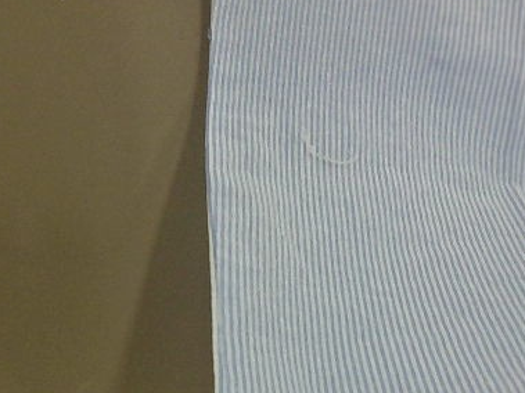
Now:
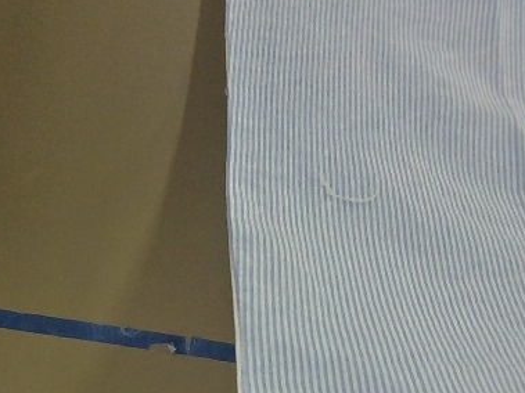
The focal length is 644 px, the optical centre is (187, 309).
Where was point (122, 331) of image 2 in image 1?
out of view
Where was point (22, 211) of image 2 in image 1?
out of view
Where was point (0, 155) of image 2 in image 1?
[49, 369]
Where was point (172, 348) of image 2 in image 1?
out of view
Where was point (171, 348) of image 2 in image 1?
out of view
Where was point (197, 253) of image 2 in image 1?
out of view
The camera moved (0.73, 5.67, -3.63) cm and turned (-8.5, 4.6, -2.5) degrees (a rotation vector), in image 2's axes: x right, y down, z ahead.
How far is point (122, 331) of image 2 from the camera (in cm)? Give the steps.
Same point in image 1: out of view, so can't triangulate
Estimated depth ≈ 33.4 cm
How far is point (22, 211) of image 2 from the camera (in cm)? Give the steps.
Same point in image 1: out of view, so can't triangulate
Estimated depth ≈ 32.0 cm
